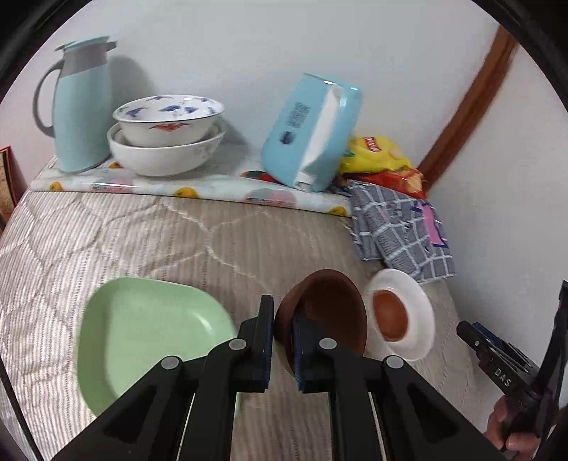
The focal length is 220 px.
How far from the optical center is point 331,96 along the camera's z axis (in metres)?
0.250

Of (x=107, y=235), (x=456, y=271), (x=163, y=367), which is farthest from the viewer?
(x=456, y=271)

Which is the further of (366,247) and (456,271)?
(456,271)

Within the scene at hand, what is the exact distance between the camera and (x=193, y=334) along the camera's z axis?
0.598 feet

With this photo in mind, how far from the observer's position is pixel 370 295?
0.727 ft

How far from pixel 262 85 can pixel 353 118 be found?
0.221 meters

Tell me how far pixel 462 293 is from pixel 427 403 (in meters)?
0.608

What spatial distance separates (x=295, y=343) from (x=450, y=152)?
0.697 metres

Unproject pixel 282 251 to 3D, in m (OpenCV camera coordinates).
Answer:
(0.003, 0.006, 0.295)

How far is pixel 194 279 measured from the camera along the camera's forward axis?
23.0 centimetres

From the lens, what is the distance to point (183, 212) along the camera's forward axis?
0.278 m

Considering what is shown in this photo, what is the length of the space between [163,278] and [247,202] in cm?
16.5

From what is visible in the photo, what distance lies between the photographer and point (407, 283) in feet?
0.861

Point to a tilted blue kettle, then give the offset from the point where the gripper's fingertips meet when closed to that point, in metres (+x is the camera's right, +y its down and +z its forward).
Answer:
[312,131], offset (0.049, -0.207, 0.162)

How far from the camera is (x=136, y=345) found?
0.515 ft

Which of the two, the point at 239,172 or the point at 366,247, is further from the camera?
the point at 239,172

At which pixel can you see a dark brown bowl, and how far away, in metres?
[330, 312], 0.131 metres

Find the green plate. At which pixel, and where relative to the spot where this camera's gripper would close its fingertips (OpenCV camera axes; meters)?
[142,333], offset (-0.130, 0.048, 0.035)

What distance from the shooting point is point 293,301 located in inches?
4.10

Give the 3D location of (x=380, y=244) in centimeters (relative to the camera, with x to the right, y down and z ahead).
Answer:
(15.4, -0.3, 31.0)

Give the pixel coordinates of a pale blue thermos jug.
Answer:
[80, 110]

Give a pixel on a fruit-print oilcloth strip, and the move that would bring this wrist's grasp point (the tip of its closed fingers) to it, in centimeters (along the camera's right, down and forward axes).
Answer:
[199, 184], offset (-11.5, -12.3, 15.6)
